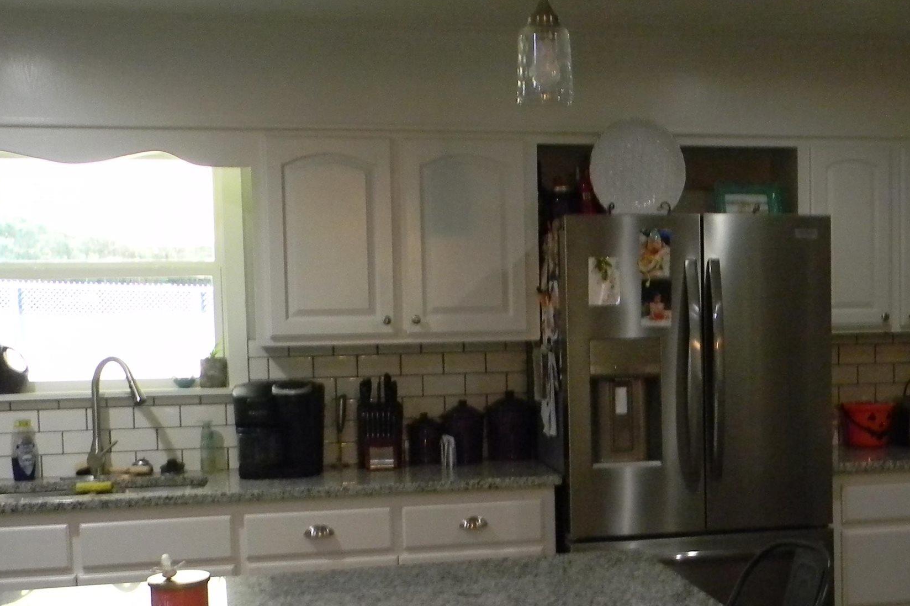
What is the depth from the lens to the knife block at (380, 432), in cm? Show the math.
Edges: (380, 402), (380, 470)
Physical size parallel to the image plane: about 23.9 cm
Apparent size = 470 - 402 = 68 px
Focal length: about 1370 px
Distance = focal length * physical size / apparent size = 1370 * 23.9 / 68 = 481.5 cm
